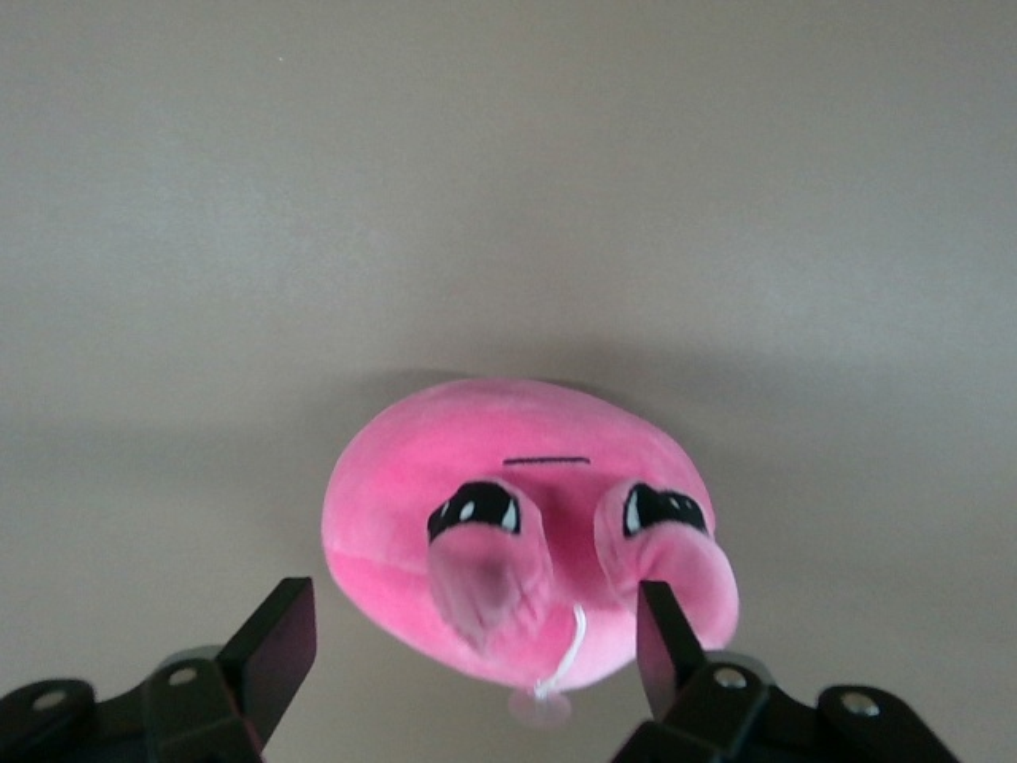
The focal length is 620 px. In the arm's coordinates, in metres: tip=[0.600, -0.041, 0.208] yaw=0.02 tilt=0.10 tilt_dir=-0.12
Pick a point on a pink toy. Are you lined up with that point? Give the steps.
Pink toy: at (499, 517)
Going straight down, the gripper lands at: (471, 572)
Offset right in the picture ≈ 0.010 m
Offset up in the picture ≈ 0.014 m
Picture right, in the arm's axes = (cos(yaw), sin(yaw)) = (cos(0.02), sin(0.02)) = (1.000, 0.020)
Picture up, in the arm's axes = (-sin(yaw), cos(yaw)) = (-0.020, 1.000)
Move = offset right × picture right + offset up × picture up = 0.010 × (1.000, 0.020) + 0.014 × (-0.020, 1.000) = (0.010, 0.014) m
Goal = tip + move = (0.600, -0.041) + (0.010, 0.014) = (0.610, -0.027) m
Distance to move = √(0.010² + 0.014²) = 0.017 m
Lined up (within 0.02 m)? 0.017 < 0.02, so yes
